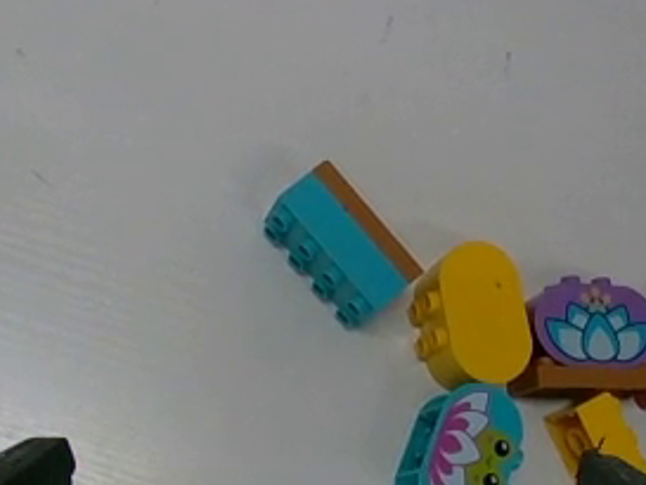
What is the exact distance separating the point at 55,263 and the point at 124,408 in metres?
0.065

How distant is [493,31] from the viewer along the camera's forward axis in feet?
1.567

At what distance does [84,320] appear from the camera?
38.0cm

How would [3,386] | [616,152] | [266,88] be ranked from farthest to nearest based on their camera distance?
[616,152] → [266,88] → [3,386]

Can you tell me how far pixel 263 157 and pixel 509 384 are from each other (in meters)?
0.150

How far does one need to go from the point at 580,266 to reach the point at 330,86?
5.80 inches

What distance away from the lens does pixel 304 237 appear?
0.391 meters

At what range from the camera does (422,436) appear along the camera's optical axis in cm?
38.9

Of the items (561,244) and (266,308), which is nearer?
(266,308)

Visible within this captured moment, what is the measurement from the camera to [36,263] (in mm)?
383

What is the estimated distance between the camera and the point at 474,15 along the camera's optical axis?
0.478m

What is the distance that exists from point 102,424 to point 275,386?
7.3 cm

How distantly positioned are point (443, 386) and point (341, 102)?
140mm

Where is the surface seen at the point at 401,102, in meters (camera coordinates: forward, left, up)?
(0.451, -0.037, 0.065)

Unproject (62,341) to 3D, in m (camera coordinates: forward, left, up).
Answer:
(0.375, 0.104, -0.040)

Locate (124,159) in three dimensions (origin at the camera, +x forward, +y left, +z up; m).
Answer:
(0.406, 0.084, 0.034)

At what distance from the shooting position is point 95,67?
1.364 feet

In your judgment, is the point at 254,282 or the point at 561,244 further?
the point at 561,244

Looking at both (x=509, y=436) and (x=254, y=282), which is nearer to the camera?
(x=509, y=436)

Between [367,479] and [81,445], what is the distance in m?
0.119

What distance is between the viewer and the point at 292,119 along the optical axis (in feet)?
1.421

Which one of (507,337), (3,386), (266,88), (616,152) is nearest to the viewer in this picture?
(3,386)

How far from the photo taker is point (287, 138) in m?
0.429
